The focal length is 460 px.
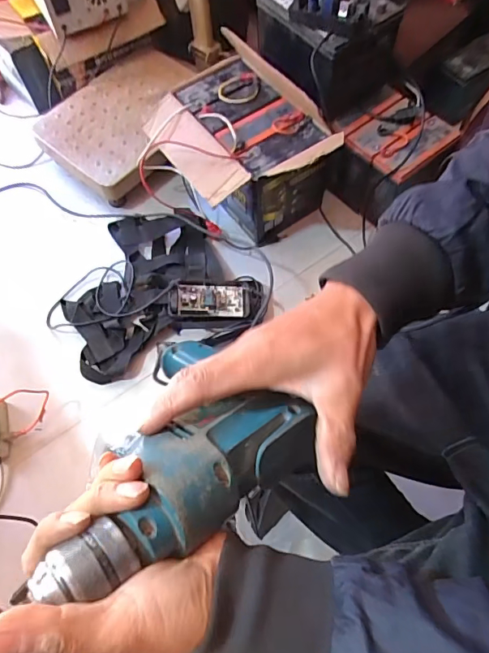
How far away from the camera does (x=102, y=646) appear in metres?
0.21

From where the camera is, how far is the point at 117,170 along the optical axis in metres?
1.07

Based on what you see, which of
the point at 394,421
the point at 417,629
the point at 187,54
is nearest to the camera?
the point at 417,629

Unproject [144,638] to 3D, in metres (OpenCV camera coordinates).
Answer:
(-0.049, 0.153, 0.214)

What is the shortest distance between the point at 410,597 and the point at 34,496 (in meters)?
0.79

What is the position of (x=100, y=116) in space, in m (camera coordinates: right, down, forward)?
(-0.347, -0.501, 1.126)

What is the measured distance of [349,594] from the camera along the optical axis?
0.25 m

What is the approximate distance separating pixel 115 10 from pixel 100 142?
305 mm

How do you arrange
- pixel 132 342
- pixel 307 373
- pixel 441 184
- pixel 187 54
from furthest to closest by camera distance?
pixel 187 54
pixel 132 342
pixel 441 184
pixel 307 373

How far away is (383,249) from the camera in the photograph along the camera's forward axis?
346mm

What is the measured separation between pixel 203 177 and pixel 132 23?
53.7cm

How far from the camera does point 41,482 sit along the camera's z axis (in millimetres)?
854

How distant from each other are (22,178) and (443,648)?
1.32 meters

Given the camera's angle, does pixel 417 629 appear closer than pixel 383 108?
Yes

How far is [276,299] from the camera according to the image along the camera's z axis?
3.314ft

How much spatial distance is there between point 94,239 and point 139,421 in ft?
1.57

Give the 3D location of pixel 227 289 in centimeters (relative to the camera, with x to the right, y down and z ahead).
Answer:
(-3.6, -7.5, 96.2)

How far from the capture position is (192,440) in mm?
284

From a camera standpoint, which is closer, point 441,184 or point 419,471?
point 441,184

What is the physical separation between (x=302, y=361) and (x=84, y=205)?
3.230 ft

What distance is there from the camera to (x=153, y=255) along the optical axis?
1.04 m

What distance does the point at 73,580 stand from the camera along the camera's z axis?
22.2 cm

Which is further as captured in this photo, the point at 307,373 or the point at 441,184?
the point at 441,184
